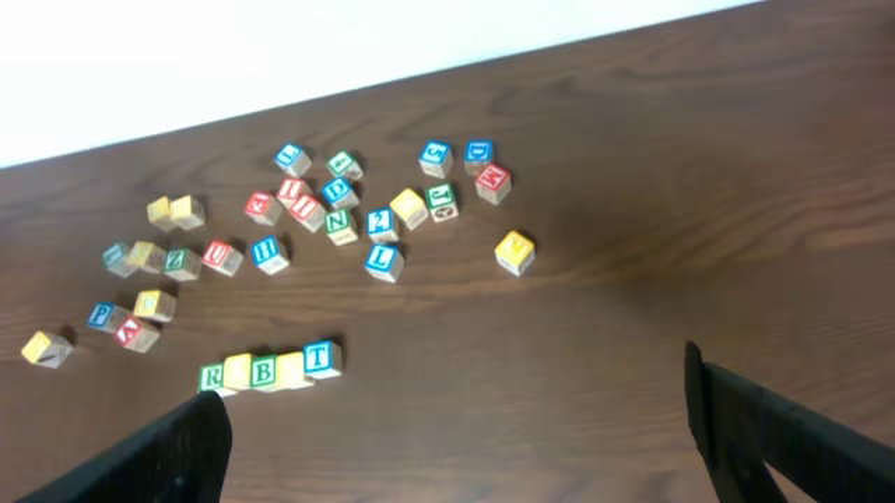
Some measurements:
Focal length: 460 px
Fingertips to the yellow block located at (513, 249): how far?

It's 38.2 centimetres.

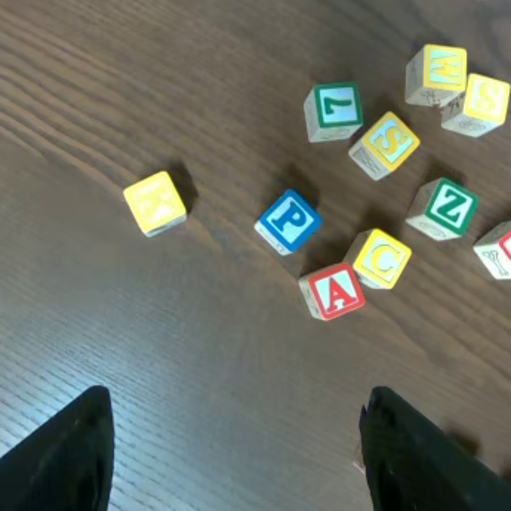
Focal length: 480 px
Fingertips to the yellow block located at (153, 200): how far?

It's 22.2 centimetres.

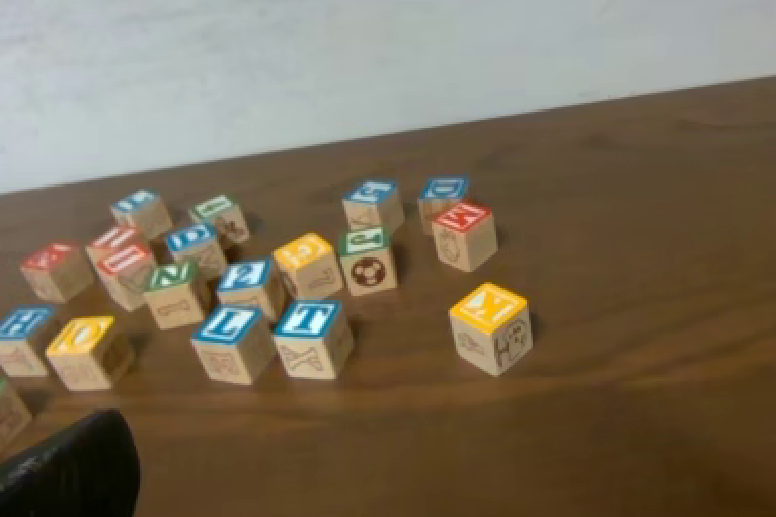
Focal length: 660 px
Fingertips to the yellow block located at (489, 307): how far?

It's 23.7 centimetres.

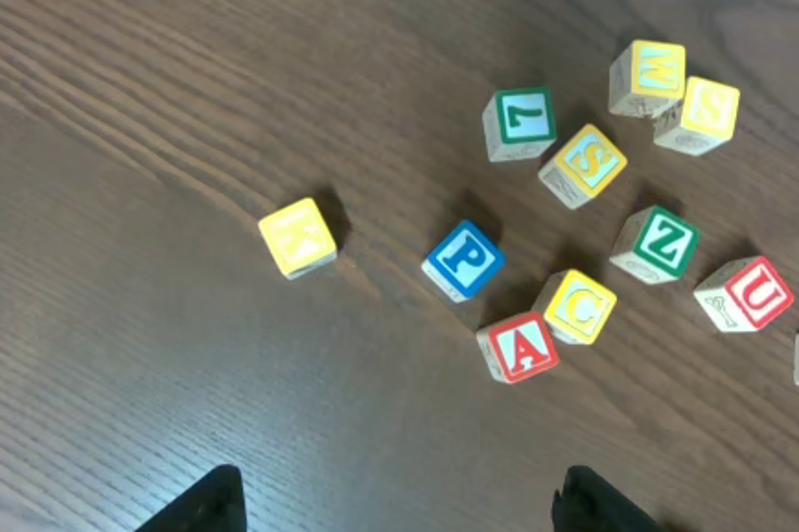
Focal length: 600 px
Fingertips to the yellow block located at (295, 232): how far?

It's 22.1 centimetres.

